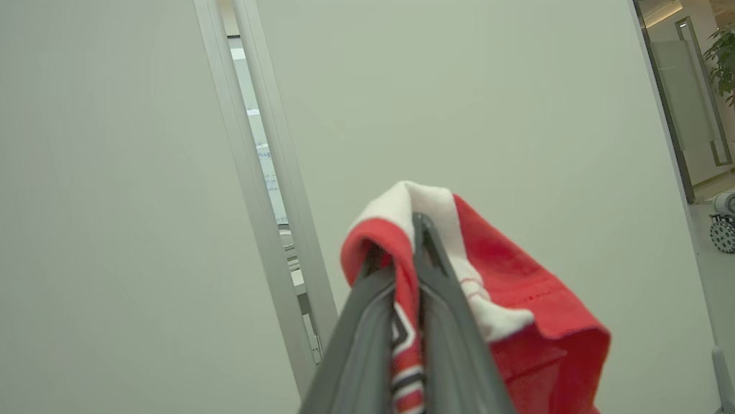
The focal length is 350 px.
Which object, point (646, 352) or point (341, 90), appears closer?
point (341, 90)

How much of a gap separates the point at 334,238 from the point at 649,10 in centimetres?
518.3

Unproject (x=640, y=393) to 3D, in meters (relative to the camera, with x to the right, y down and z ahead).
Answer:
(0.615, 0.422, 0.727)

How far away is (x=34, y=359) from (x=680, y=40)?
527.3cm

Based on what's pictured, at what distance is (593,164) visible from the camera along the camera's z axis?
2.488 feet

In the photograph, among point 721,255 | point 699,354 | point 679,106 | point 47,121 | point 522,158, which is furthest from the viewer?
point 679,106

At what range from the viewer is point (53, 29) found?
47.1cm

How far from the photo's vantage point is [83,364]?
1.440ft

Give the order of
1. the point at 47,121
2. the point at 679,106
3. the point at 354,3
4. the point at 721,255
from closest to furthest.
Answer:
1. the point at 47,121
2. the point at 354,3
3. the point at 721,255
4. the point at 679,106

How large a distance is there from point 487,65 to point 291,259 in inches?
21.20

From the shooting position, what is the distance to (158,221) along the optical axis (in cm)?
48.5

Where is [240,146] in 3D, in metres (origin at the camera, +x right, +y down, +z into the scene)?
(-0.188, -0.090, 0.527)

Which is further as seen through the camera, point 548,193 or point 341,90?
point 548,193

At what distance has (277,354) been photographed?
1.675 ft

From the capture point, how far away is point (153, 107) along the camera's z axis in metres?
0.500

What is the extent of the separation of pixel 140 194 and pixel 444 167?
0.475m

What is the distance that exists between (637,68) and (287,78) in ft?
2.949

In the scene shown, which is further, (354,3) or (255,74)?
(354,3)

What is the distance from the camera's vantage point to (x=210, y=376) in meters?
0.481

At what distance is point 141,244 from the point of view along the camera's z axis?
47.5 centimetres

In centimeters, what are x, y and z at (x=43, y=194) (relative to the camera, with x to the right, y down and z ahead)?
(-40.8, -1.6, 44.8)

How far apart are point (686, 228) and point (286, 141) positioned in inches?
39.57

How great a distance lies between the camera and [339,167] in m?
0.571
